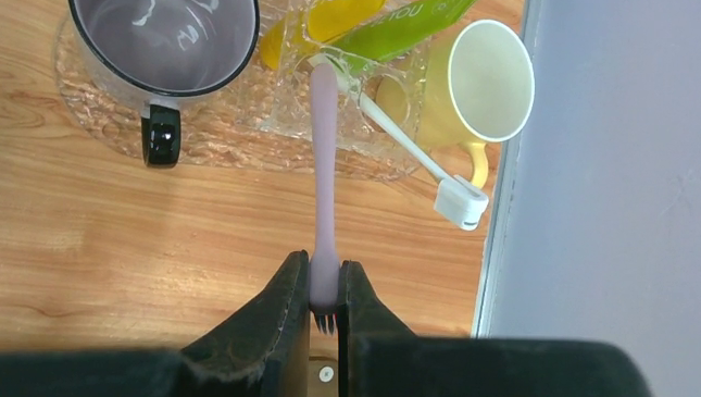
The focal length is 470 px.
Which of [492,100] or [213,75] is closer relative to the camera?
[213,75]

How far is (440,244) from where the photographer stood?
0.429 metres

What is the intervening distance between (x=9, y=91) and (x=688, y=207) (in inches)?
19.56

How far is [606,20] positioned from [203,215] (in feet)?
1.457

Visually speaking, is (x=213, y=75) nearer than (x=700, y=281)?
Yes

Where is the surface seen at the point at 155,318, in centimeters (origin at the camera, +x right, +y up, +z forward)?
(-13.0, -8.0, 30.7)

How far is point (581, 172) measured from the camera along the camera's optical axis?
47.5cm

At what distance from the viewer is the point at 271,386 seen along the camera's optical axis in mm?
61

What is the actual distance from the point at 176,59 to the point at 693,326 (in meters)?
0.435

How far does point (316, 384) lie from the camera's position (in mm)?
337

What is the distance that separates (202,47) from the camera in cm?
30.8

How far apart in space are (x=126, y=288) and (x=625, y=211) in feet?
1.382

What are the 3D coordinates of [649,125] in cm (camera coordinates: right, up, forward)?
(27.1, 6.6, 42.5)

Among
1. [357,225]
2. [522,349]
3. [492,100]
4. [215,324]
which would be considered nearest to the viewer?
[522,349]

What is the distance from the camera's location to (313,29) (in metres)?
0.265

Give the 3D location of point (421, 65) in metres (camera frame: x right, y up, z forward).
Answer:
(0.046, 0.087, 0.308)

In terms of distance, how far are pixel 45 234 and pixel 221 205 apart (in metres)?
0.108

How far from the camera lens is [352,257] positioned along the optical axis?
0.383 m

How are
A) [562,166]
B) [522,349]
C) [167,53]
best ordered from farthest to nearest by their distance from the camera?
[562,166]
[167,53]
[522,349]

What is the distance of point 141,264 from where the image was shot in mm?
303

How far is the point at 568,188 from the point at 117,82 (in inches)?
16.90

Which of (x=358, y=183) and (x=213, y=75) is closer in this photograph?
(x=213, y=75)

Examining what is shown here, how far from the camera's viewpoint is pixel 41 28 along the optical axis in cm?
27.4
